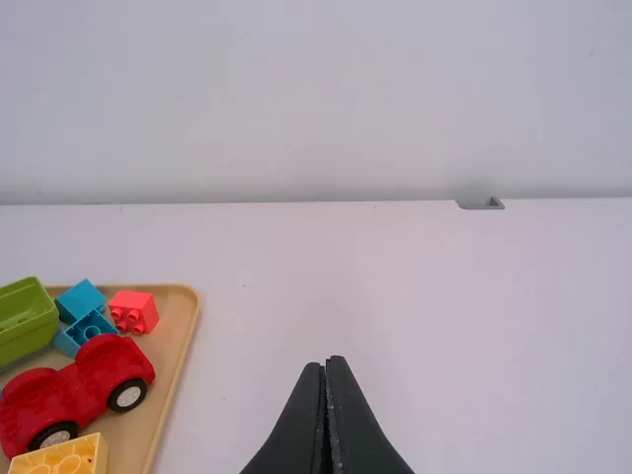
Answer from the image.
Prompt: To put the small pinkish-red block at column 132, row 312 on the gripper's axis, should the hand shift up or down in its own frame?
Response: down

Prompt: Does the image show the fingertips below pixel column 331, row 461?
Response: No.

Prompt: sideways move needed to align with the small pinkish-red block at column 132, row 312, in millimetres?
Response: 165 to the left

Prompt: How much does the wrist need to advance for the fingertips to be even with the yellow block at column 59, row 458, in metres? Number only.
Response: 0.082

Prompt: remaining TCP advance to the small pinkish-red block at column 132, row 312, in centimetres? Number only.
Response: 19.9

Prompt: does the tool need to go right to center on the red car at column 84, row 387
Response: No.

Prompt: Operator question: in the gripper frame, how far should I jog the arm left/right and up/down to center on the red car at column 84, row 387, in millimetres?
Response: 170 to the left / 140 down

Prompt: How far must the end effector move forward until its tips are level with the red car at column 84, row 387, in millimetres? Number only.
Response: 127

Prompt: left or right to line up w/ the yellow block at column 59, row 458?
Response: left

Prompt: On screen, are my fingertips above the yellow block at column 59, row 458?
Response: Yes.

